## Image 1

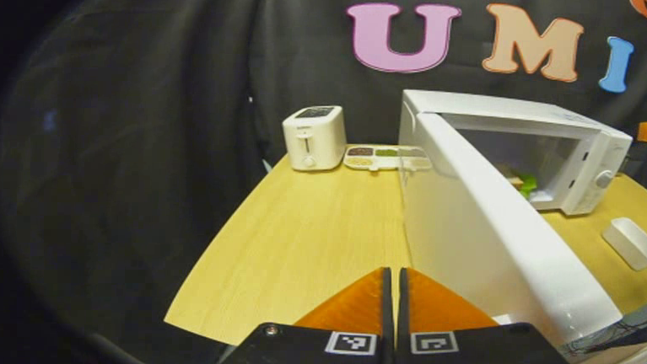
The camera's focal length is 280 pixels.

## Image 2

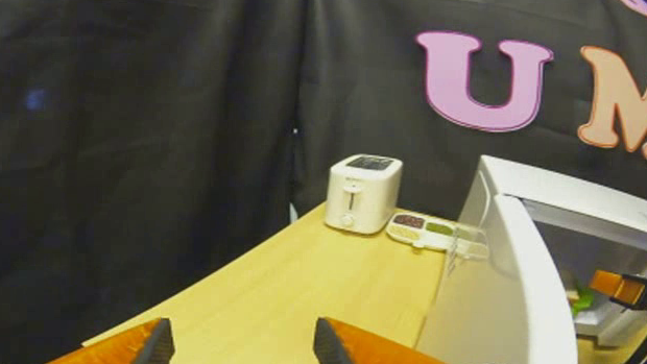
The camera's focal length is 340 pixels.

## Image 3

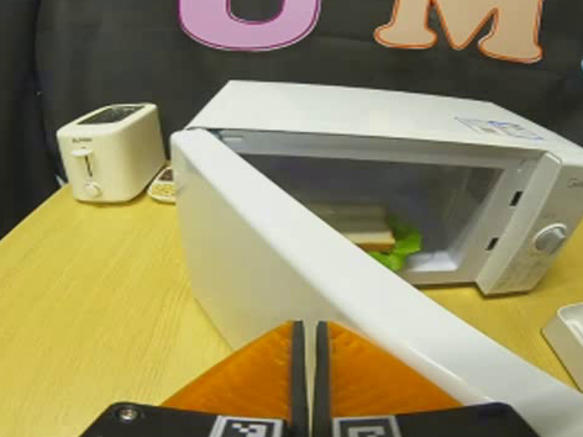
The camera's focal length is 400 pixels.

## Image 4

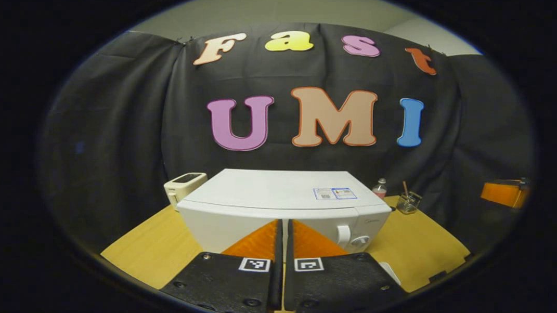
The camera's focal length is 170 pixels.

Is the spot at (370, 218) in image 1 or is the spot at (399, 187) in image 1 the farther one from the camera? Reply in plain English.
The farther one is the spot at (399, 187) in image 1.

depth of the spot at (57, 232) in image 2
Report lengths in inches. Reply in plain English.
Looks like 15.8 inches.

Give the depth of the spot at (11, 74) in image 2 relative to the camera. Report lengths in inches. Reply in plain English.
About 11.2 inches.

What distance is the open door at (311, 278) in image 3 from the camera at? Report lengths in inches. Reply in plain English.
Approximately 6.3 inches.

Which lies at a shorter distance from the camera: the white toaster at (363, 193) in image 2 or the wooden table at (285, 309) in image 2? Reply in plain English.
The wooden table is closer.

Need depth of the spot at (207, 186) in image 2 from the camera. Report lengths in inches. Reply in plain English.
Approximately 25.4 inches.

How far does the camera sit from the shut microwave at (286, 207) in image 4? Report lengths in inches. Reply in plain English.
11.0 inches.

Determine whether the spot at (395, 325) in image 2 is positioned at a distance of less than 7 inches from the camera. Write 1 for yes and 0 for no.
0

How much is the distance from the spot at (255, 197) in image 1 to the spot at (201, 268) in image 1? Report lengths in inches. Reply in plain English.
~8.8 inches

